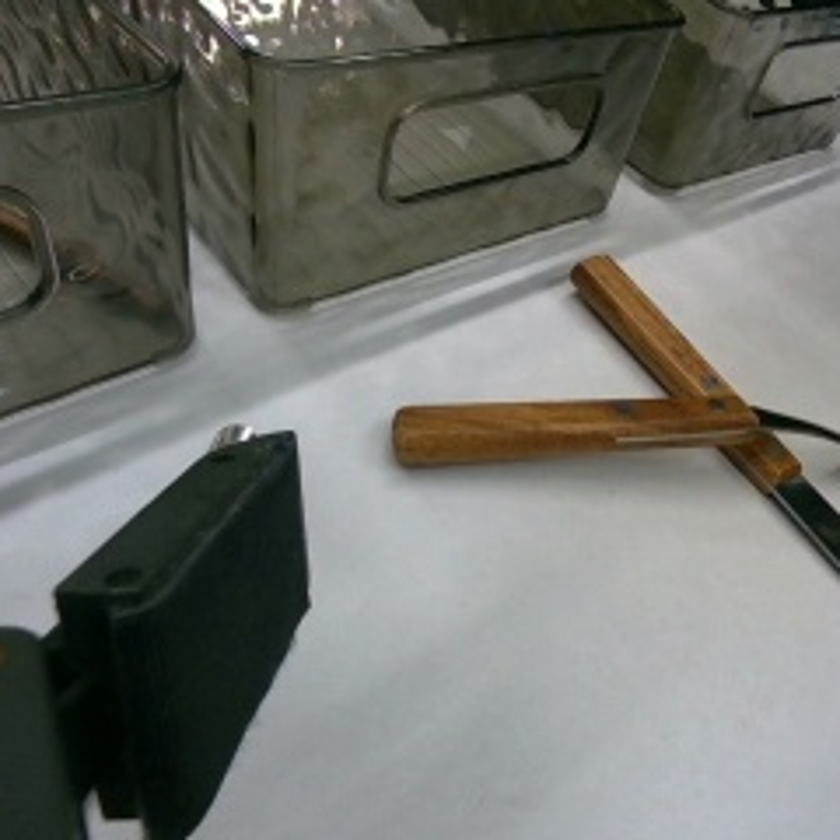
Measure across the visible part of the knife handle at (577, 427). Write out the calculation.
Actual size ≈ 10.1 cm
Edge pixels: (393, 437), (753, 418)
Size in the image = √((753 - 393)² + (437 - 418)²) = 361 px
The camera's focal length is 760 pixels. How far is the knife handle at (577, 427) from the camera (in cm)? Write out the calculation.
Depth = focal length · actual size / size in the image = 760 · 10.1 / 361 = 21.3 cm
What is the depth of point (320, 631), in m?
0.165
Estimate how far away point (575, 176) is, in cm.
27.0
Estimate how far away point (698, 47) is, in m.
0.284
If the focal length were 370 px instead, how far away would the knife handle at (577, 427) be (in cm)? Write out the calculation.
Depth = focal length · actual size / size in the image = 370 · 10.1 / 361 = 10.4 cm
